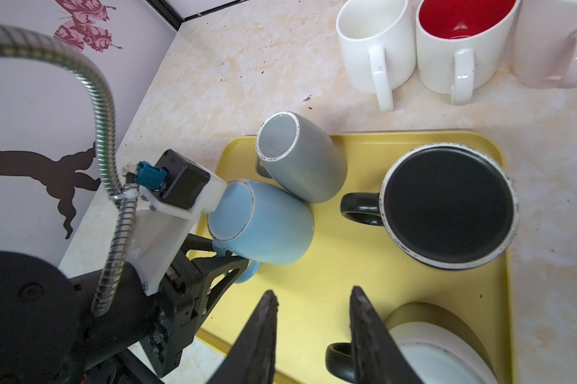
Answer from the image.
**Question:** Please report the distance between the lens and the yellow tray at (347, 258). Report lengths in inches. Roughly is fine. Reply in plain English.
**Answer:** The yellow tray at (347, 258) sits about 10 inches away.

**Question:** Please report the distance between the lens and the blue mug at (267, 223). Report lengths in inches. Roughly is fine. Reply in plain English.
**Answer:** The blue mug at (267, 223) sits about 9 inches away.

**Question:** Please report the distance between the lens and the grey mug at (304, 160). Report lengths in inches. Roughly is fine. Reply in plain English.
**Answer:** The grey mug at (304, 160) sits about 9 inches away.

**Question:** How much length does the grey mug at (304, 160) have, in inches? Roughly is fine. Reply in plain English.
**Answer:** Roughly 5 inches at its longest.

**Question:** Is the grey mug at (304, 160)'s width bigger than 1 inch?
**Answer:** yes

